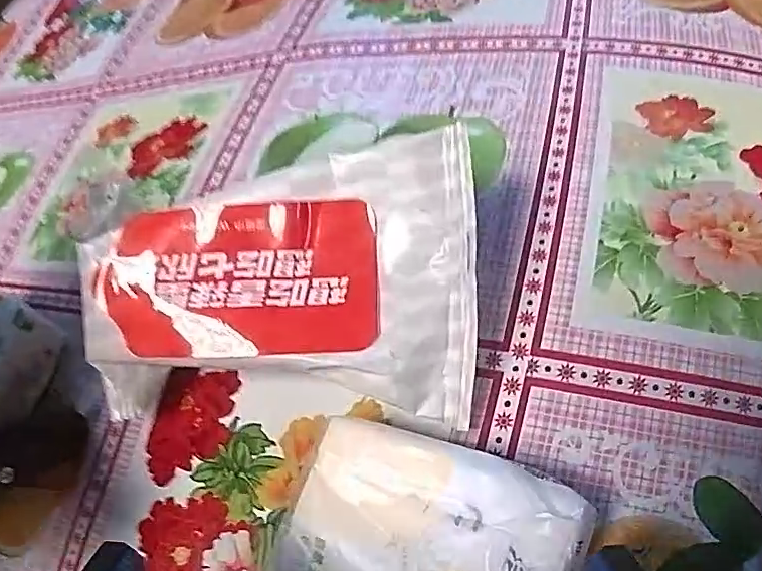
The red label has a depth from the camera of six inches.
